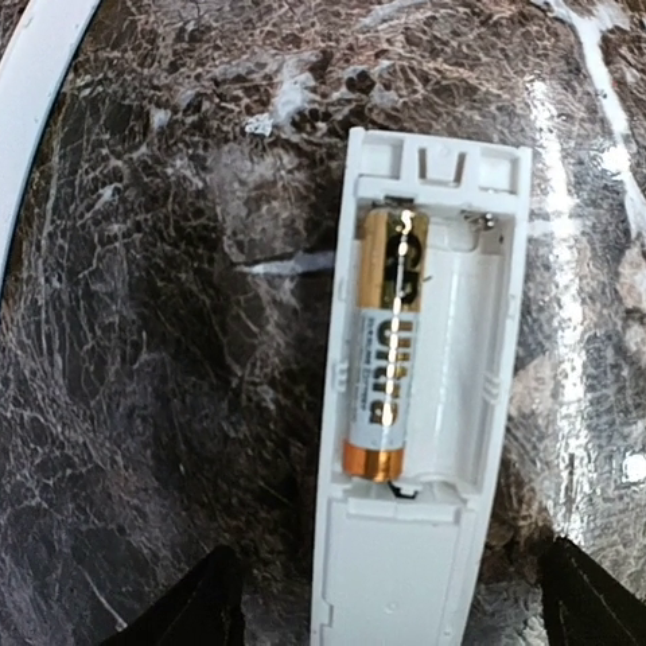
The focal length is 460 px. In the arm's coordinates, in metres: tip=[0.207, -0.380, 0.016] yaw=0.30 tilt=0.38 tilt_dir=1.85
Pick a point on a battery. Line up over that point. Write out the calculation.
Battery: pixel (392, 232)
Going straight down, the gripper lands at: (394, 569)
Offset right in the picture ≈ 0.000 m
Offset up in the picture ≈ 0.069 m
Picture right, in the arm's axes = (cos(yaw), sin(yaw)) = (cos(0.30), sin(0.30)) = (0.955, 0.296)
Picture up, in the arm's axes = (-sin(yaw), cos(yaw)) = (-0.296, 0.955)
Move = offset right * picture right + offset up * picture up = 0.000 * (0.955, 0.296) + 0.069 * (-0.296, 0.955) = (-0.020, 0.066) m
Target = tip + move = (0.207, -0.380) + (-0.020, 0.066) = (0.187, -0.314) m
Length of the move = sqrt((-0.020)^2 + 0.066^2) = 0.069 m
Lined up before moving (within 0.02 m)? 0.069 >= 0.02, so no
